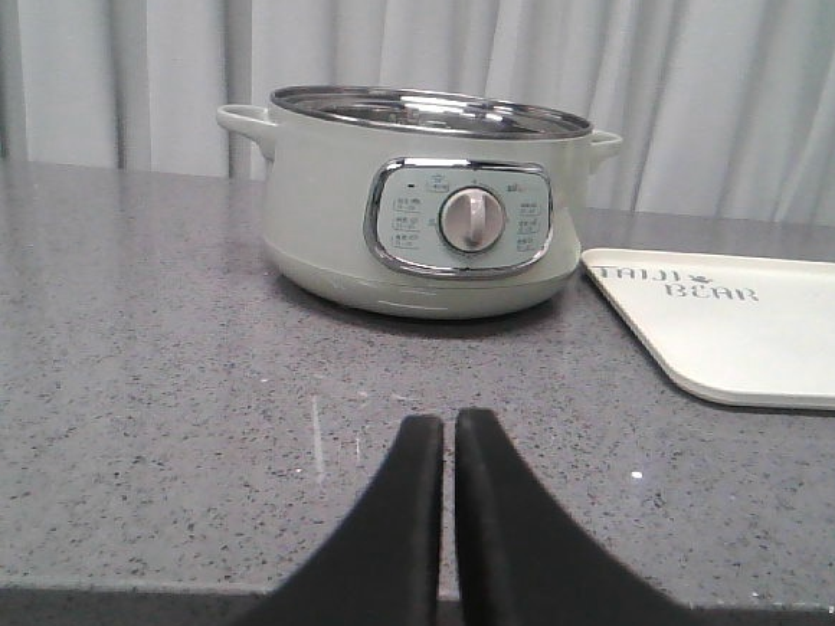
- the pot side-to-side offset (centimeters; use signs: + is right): -0.7
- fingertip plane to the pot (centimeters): 31.7
